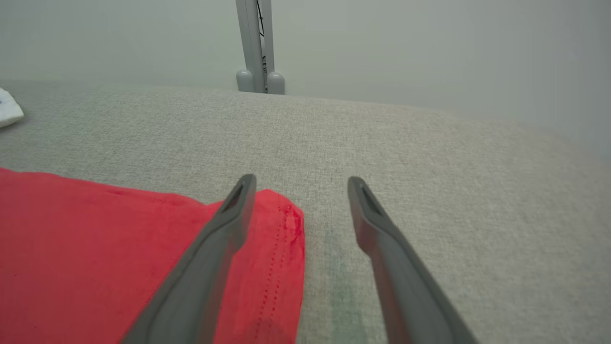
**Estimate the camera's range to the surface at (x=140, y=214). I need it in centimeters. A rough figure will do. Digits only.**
14

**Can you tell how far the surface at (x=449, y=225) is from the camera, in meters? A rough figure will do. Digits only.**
0.15

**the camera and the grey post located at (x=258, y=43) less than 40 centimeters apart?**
No

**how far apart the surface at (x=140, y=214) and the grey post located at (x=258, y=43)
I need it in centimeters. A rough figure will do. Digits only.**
44

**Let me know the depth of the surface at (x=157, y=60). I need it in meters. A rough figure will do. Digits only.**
0.52

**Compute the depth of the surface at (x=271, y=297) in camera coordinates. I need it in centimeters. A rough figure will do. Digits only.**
11

